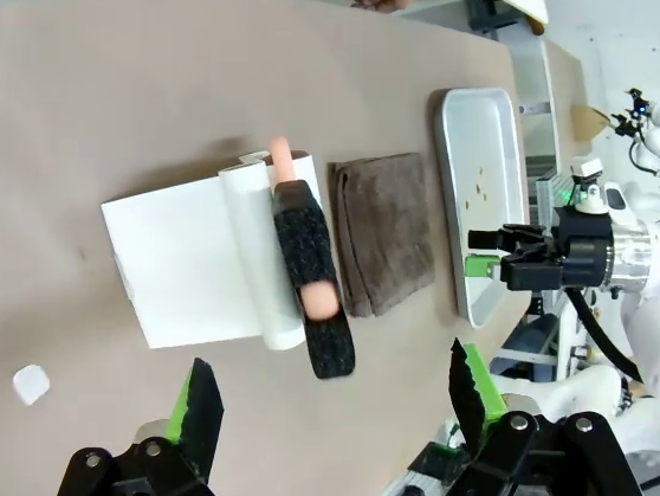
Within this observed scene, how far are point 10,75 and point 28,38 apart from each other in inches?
1.06

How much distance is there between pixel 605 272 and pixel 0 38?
0.540 metres

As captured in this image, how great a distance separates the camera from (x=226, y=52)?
30.9 centimetres

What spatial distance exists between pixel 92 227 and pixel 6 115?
0.300 ft

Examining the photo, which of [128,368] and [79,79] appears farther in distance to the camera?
[128,368]

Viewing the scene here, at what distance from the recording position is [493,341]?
77.4 centimetres

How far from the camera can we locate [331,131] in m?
0.404

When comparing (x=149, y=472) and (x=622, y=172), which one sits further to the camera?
(x=622, y=172)

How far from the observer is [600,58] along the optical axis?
2817mm

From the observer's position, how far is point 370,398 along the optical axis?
1.543 feet

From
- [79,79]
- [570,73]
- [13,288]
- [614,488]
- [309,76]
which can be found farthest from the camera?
[570,73]

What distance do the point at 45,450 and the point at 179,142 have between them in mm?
230

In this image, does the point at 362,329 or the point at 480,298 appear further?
the point at 480,298

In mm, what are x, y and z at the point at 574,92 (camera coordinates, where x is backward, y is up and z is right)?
(-2052, 887, 1386)

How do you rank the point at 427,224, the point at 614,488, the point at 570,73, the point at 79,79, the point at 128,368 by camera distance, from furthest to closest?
the point at 570,73, the point at 427,224, the point at 128,368, the point at 79,79, the point at 614,488

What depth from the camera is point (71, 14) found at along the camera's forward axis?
0.213 metres

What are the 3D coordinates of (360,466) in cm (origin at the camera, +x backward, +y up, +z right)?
(-46.5, -26.2, 3.6)

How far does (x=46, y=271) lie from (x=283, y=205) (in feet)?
0.530

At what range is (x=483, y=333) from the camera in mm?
725

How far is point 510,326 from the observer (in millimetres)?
849

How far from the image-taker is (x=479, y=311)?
2.178 feet

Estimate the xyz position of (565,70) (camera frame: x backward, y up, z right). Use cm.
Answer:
(-192.4, 96.0, 126.5)

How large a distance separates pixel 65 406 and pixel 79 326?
5.5cm
